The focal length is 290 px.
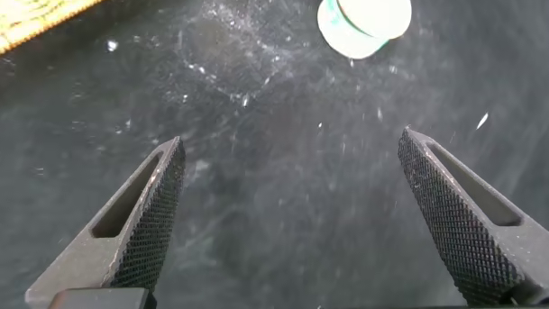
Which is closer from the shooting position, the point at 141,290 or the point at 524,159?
the point at 141,290

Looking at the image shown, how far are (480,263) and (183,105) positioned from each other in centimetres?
17.1

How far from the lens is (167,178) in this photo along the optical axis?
10.2cm

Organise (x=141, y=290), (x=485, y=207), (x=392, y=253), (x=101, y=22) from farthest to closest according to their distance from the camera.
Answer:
1. (x=392, y=253)
2. (x=101, y=22)
3. (x=485, y=207)
4. (x=141, y=290)

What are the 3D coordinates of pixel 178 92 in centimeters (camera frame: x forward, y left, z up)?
(19.0, 6.4, 4.1)

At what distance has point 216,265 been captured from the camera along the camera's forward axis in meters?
0.179

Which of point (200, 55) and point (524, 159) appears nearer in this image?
point (200, 55)

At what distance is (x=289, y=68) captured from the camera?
8.72 inches

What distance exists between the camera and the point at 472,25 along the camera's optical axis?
30.3cm

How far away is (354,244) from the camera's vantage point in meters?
0.212

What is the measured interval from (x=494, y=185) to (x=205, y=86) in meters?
0.270

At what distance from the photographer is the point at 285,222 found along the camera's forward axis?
0.649ft

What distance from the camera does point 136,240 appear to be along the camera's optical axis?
0.078 m

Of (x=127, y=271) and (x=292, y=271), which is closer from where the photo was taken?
(x=127, y=271)

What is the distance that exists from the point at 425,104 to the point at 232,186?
18.9 cm

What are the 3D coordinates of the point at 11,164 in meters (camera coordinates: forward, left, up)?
(0.153, 0.143, -0.005)

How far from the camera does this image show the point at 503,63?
0.308 meters

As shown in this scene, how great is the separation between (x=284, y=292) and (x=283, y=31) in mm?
189

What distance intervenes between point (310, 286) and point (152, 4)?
0.718ft

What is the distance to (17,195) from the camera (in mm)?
152

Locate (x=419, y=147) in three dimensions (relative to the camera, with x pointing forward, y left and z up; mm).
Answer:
(106, -53, 3)

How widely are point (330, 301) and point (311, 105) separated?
0.139 meters

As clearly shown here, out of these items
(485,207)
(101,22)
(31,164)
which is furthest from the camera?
(101,22)
